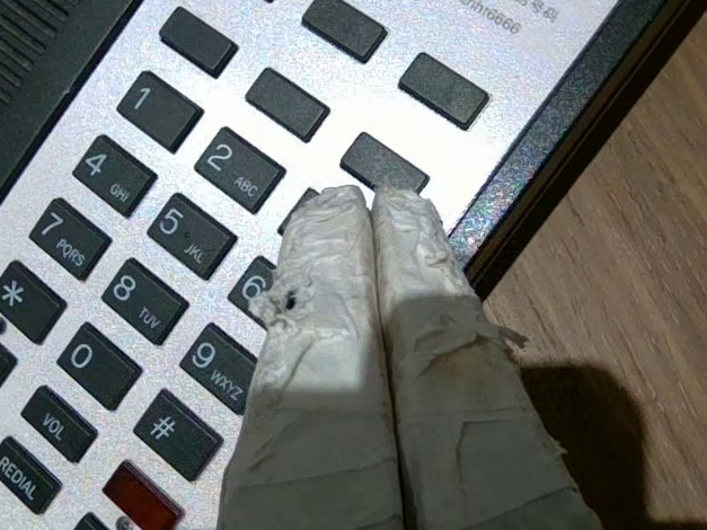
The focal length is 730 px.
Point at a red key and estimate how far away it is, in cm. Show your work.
Pixel: (129, 489)
Endpoints: (113, 475), (171, 529)
Apparent size = √((171 − 113)² + (529 − 475)²) = 79 px
True size ≈ 1.5 cm
Depth = focal length × true size / apparent size = 730 × 1.5 / 79 = 13.9 cm
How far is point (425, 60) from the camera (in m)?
0.130
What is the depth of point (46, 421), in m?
0.141
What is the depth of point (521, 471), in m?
0.074
